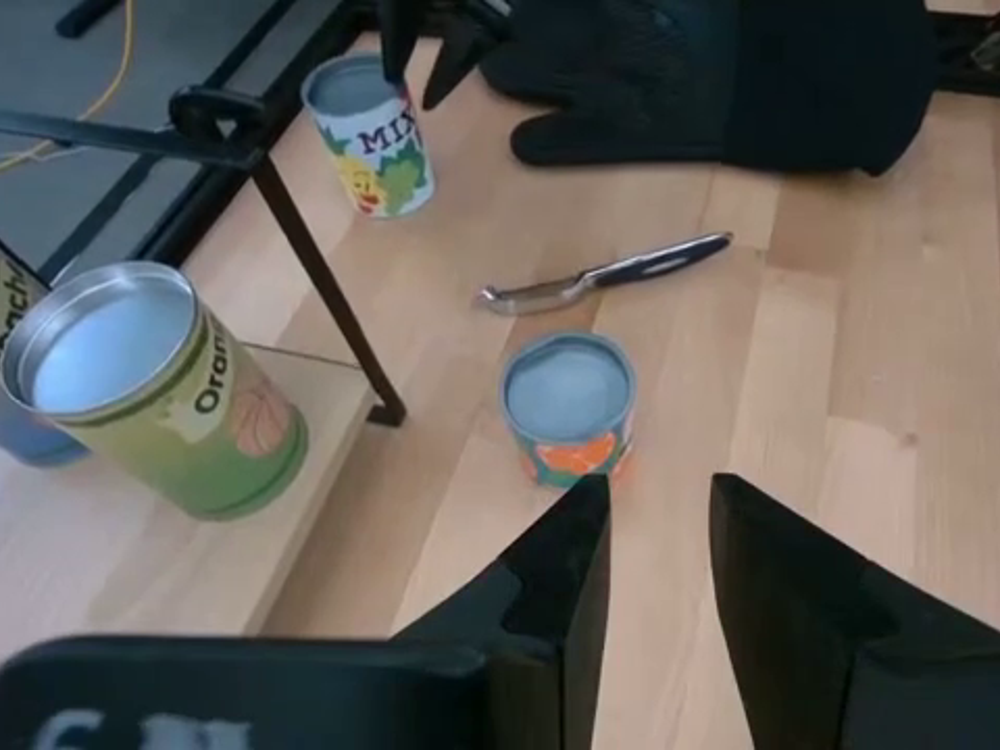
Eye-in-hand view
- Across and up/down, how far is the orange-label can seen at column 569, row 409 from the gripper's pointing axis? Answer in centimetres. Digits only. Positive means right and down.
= [-2.2, 6.5]
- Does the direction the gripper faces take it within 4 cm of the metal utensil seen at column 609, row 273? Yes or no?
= Yes
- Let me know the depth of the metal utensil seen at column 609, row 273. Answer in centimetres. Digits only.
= 41.3
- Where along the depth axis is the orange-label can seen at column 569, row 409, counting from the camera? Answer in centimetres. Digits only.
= 31.9
